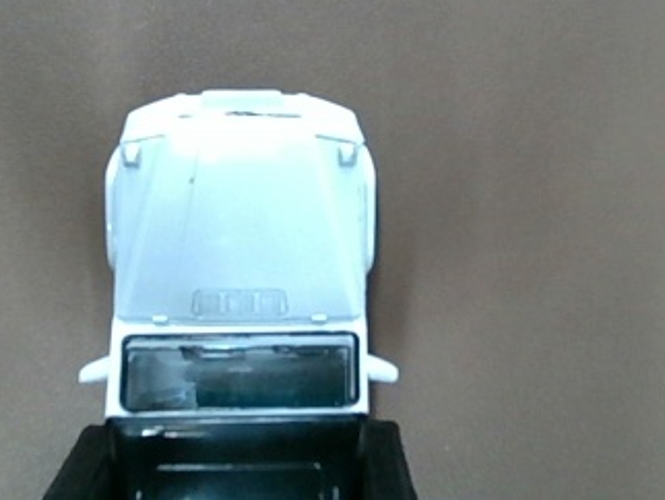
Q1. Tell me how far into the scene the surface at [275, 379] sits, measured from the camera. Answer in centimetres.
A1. 14.5cm or so.

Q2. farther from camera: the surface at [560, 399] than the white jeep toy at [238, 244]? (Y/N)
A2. Y

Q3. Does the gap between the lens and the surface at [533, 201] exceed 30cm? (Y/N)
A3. N

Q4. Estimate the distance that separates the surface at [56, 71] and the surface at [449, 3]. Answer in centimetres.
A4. About 8.3cm, straight-line.

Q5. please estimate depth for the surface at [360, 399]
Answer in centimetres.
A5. Looks like 14.7cm.

